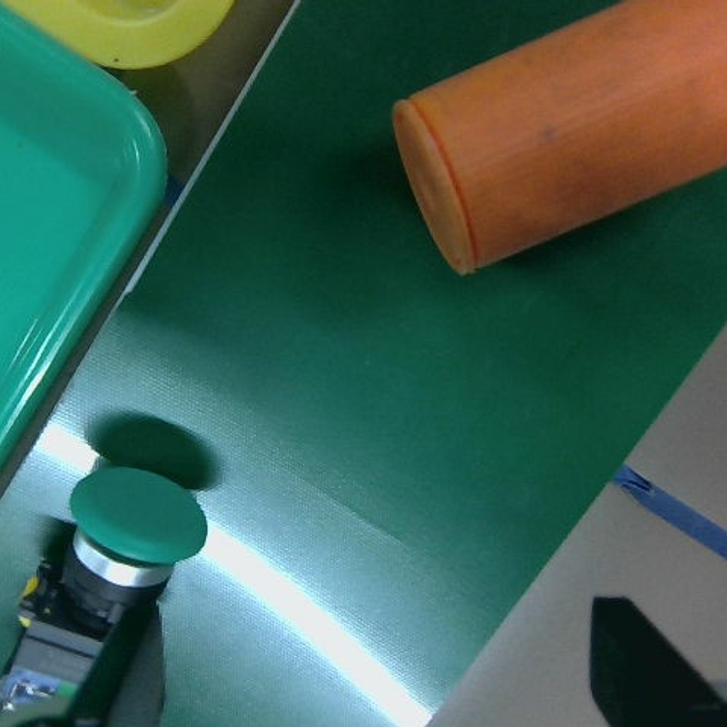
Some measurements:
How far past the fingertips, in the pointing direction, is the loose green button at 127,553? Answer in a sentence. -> The fingertips would draw even with the loose green button at 127,553 after a forward move of 2.9 centimeters.
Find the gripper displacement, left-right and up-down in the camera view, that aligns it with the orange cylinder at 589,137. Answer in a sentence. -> The lateral and vertical move bringing the gripper in line with the orange cylinder at 589,137 is 4.6 centimeters right and 10.7 centimeters up.
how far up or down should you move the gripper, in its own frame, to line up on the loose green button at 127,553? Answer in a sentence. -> The up/down move of the end effector in its own frame that lines it up with the loose green button at 127,553 is 0.4 centimeters up.
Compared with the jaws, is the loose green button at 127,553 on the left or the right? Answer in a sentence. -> Horizontally, the loose green button at 127,553 is offset from the gripper to the left.
